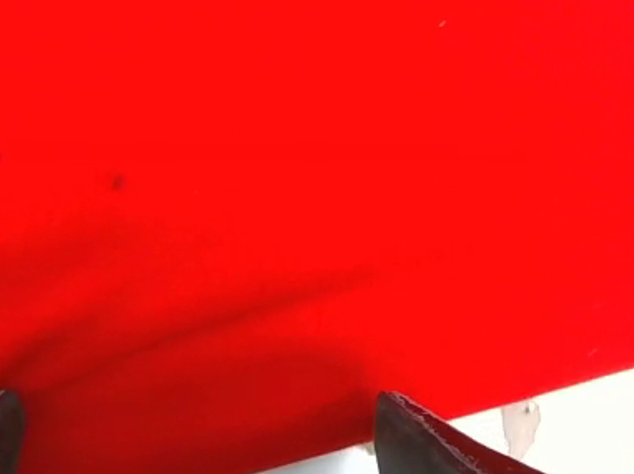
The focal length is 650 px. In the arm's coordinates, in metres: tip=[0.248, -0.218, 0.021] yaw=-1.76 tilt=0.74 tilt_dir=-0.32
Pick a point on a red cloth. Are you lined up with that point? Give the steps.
Red cloth: at (336, 153)
Spot straight below the gripper: (191, 399)
Offset right in the picture ≈ 0.035 m
Offset up in the picture ≈ 0.059 m
Picture right, in the arm's axes = (cos(yaw), sin(yaw)) = (cos(-1.76), sin(-1.76)) = (-0.188, -0.982)
Picture up, in the arm's axes = (-sin(yaw), cos(yaw)) = (0.982, -0.188)
Move = offset right × picture right + offset up × picture up = 0.035 × (-0.188, -0.982) + 0.059 × (0.982, -0.188) = (0.051, -0.045) m
Goal = tip + move = (0.248, -0.218) + (0.051, -0.045) = (0.299, -0.263) m
Distance to move = √(0.051² + (-0.045)²) = 0.068 m
Lined up (within 0.02 m)? 0.068 ≥ 0.02, so no
